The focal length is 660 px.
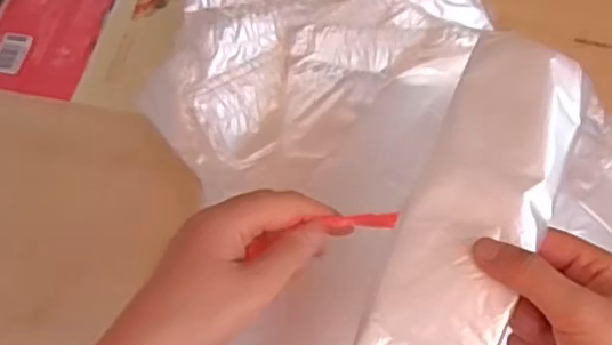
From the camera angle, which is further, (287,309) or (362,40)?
(362,40)

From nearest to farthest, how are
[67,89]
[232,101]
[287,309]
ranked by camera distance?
[287,309] < [232,101] < [67,89]

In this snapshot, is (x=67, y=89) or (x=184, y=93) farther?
(x=67, y=89)

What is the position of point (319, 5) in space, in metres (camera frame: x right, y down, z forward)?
(0.011, -0.130, 0.525)

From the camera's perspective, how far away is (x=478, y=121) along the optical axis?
35.8cm

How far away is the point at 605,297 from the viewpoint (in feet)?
0.995

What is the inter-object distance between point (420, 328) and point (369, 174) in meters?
0.161

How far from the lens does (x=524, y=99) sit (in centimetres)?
35.3

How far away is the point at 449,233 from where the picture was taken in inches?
13.47

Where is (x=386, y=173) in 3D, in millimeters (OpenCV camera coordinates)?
(58, 1, 470)

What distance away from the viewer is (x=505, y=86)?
0.357 m

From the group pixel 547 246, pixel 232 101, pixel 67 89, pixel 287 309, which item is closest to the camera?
pixel 547 246

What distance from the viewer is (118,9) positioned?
63.6 cm

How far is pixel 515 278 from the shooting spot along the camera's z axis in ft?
1.040

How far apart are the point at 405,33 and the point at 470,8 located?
2.27 inches

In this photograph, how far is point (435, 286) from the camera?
0.339m

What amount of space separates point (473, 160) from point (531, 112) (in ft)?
0.131

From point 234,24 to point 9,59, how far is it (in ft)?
0.799

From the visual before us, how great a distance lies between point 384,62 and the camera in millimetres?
515

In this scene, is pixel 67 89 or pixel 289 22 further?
pixel 67 89

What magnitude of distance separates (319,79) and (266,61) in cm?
4.3

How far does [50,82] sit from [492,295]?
1.467 feet

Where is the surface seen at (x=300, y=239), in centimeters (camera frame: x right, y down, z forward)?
(-0.2, 3.8, 37.1)
